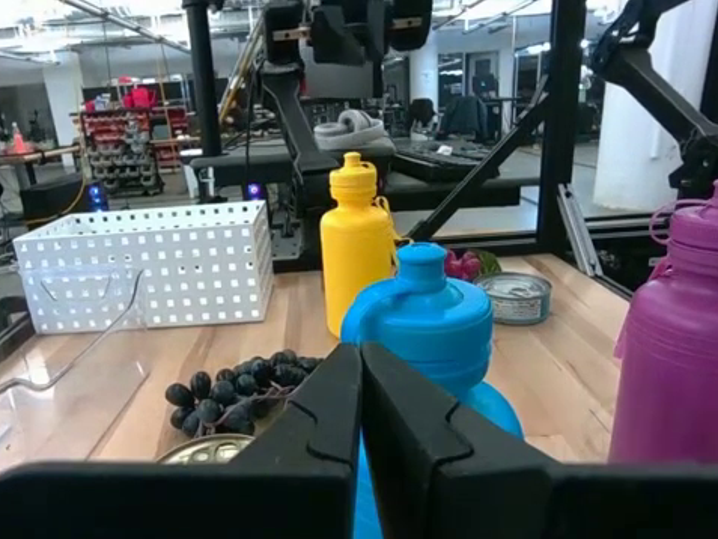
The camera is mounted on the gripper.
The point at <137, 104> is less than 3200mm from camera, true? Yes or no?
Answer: No
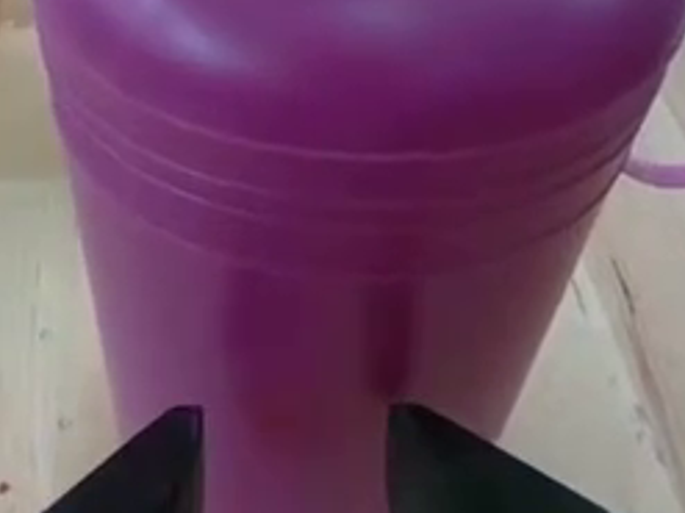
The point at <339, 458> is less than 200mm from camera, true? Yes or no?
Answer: Yes
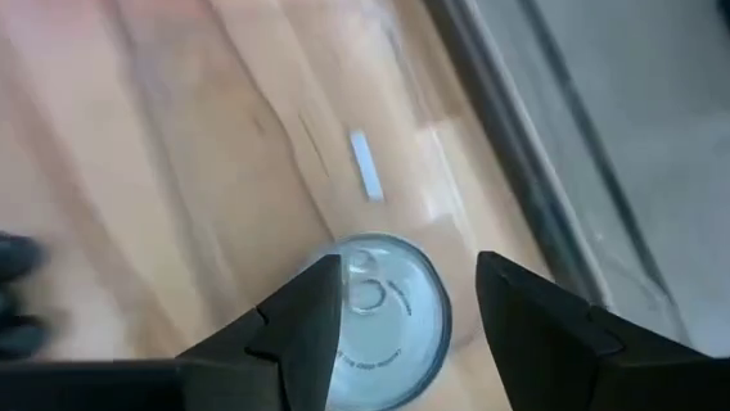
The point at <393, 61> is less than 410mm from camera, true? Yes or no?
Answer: Yes
